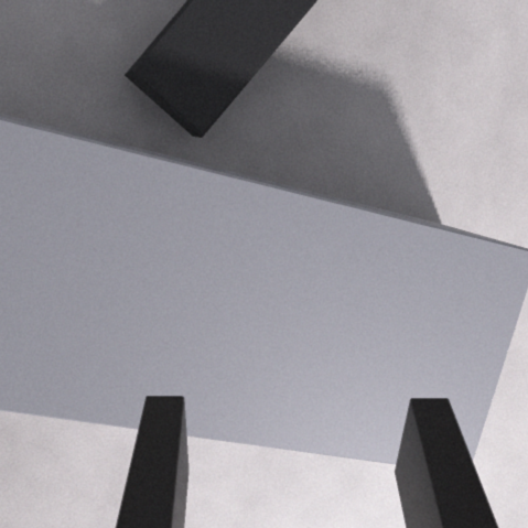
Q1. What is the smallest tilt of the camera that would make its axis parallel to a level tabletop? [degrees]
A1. 71°

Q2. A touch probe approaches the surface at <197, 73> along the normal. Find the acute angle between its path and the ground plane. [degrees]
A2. 90°

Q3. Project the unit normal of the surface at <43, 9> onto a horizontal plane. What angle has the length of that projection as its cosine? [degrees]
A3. 90°

